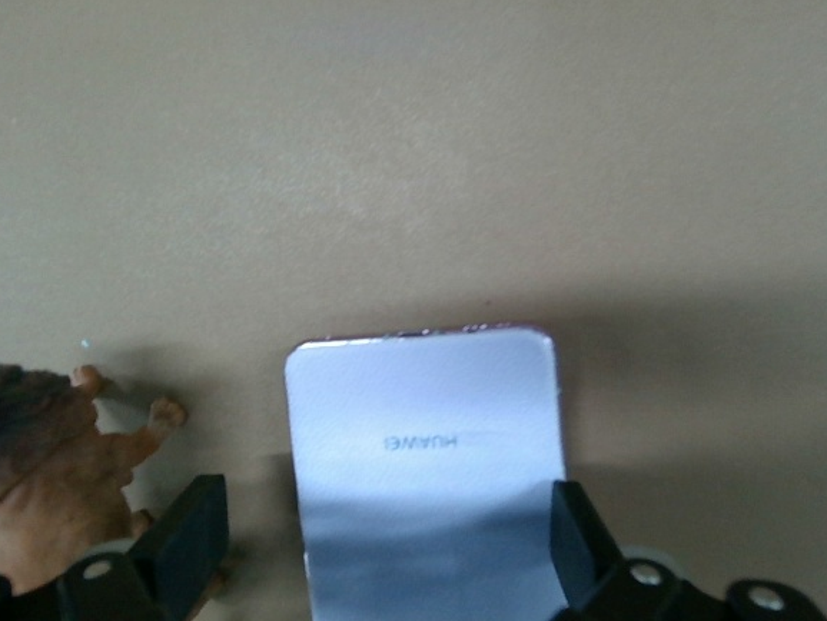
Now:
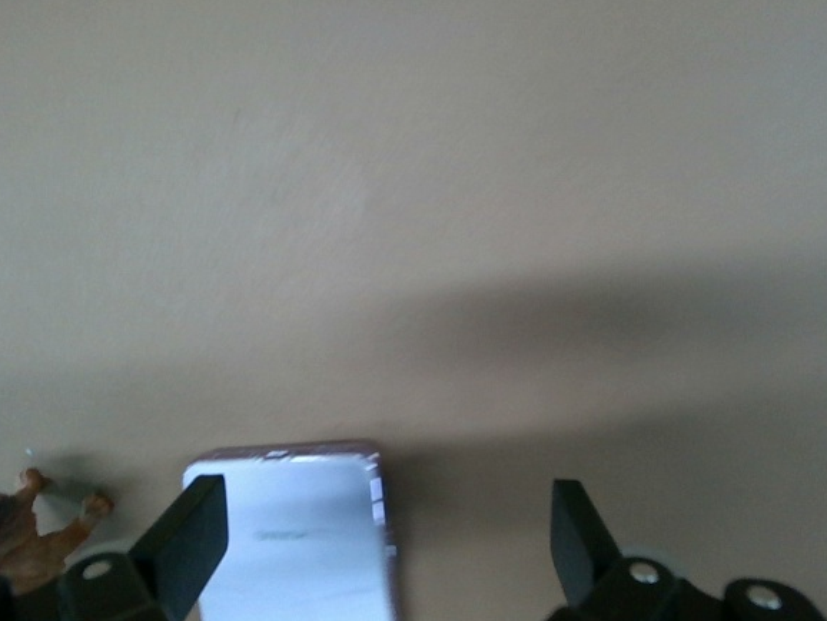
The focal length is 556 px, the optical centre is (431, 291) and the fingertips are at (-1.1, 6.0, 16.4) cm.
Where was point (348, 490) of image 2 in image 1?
[520, 374]
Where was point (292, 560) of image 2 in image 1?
[438, 475]
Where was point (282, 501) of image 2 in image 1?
[425, 393]
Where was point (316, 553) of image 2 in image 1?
[473, 465]
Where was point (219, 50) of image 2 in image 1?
out of view
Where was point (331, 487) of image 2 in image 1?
[495, 371]
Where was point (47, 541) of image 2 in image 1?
[110, 441]
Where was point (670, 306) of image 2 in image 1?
out of view
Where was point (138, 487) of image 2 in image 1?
[219, 389]
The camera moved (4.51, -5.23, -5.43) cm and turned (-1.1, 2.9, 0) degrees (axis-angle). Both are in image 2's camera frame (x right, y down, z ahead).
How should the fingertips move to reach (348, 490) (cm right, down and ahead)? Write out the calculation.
In image 1: (520, 374)
Lens distortion: small
Without the rotation = (520, 374) rotated by (1.1, -2.9, 0) degrees = (491, 363)
Shift in x = 491 - 348 = 143 px
Pixels from centre = 491 - 431 = 60 px
Depth = (focal length * move right - pixels from centre * move ahead) / shift = (556 * 4.51 - 60 * (-5.43)) / 143 = (2507.56 - (-325.8)) / 143 = 2833.36 / 143 = 19.8 cm
Right of the camera = (x - centre x) * depth / focal length = (348 - 431) * 19.8 / 556 = -3.0 cm
Down from the camera = (y - centre y) * depth / focal length = (490 - 291) * 19.8 / 556 = 7.1 cm
From the fingertips = (right, down, depth) - fingertips = (-3.0, 7.1, 19.8) - (-1.1, 6.0, 16.4) = (-1.9, 1.1, 3.4) cm
Would the fingertips close on that exact spot? no
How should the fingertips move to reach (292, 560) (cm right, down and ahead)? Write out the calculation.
In image 1: (438, 475)
Lens distortion: small
Without the rotation = (438, 475) rotated by (1.1, -2.9, 0) degrees = (410, 463)
Shift in x = 410 - 292 = 118 px
Pixels from centre = 410 - 431 = -21 px
Depth = (focal length * move right - pixels from centre * move ahead) / shift = (556 * 4.51 - (-21) * (-5.43)) / 118 = (2507.56 - 114.03) / 118 = 2393.53 / 118 = 20.3 cm
Right of the camera = (x - centre x) * depth / focal length = (292 - 431) * 20.3 / 556 = -5.1 cm
Down from the camera = (y - centre y) * depth / focal length = (560 - 291) * 20.3 / 556 = 9.8 cm
From the fingertips = (right, down, depth) - fingertips = (-5.1, 9.8, 20.3) - (-1.1, 6.0, 16.4) = (-4.0, 3.8, 3.9) cm
Would the fingertips close on that exact spot? no
